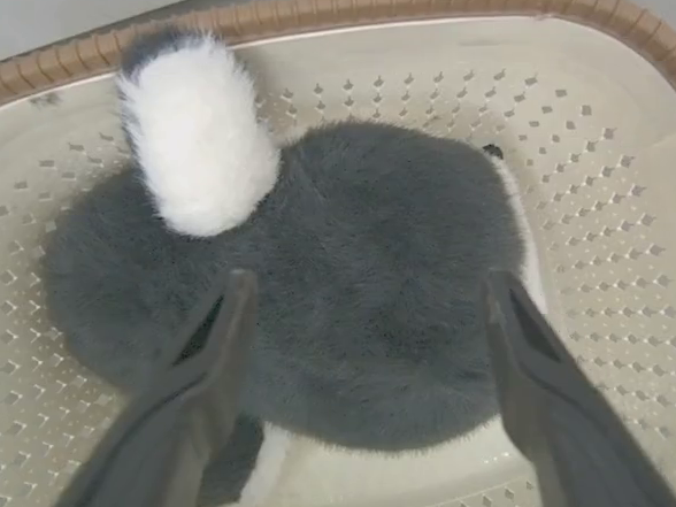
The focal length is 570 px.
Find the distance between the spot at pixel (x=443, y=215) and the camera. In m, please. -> It's roughly 0.224 meters from the lens.
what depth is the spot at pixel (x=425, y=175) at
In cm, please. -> Maybe 23.0 centimeters.
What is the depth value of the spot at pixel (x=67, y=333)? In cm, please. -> The spot at pixel (x=67, y=333) sits about 26.3 centimeters away.
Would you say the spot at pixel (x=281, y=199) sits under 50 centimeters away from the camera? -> yes
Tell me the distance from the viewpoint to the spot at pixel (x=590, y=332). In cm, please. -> Depth: 28.0 centimeters.
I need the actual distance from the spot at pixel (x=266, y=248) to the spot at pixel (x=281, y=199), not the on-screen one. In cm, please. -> Looks like 2.1 centimeters.
